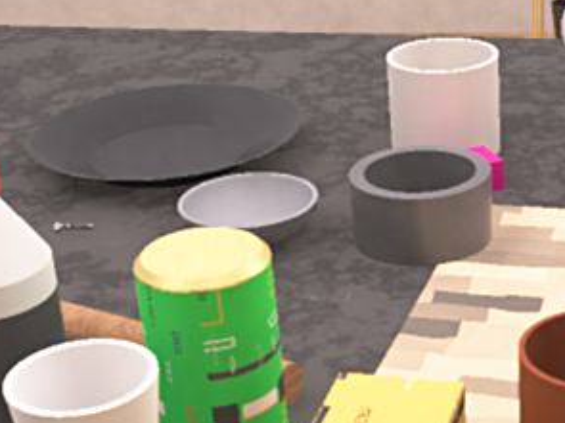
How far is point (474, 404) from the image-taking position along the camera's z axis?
79.3 centimetres

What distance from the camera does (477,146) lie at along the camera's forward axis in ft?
3.555

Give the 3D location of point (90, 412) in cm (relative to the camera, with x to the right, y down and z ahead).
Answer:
(-8.3, 8.7, 64.3)

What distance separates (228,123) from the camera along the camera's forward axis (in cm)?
122.1

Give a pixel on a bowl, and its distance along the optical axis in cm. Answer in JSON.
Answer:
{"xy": [251, 205], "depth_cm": 105.3}

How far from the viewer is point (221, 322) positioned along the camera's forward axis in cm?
69.3

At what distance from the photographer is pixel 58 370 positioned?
0.702 meters

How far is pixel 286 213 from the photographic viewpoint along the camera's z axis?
1.040 meters

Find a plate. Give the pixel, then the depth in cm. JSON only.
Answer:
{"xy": [165, 134], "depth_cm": 121.5}

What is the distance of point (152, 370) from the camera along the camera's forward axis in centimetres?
67.3

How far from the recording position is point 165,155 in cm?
117.1
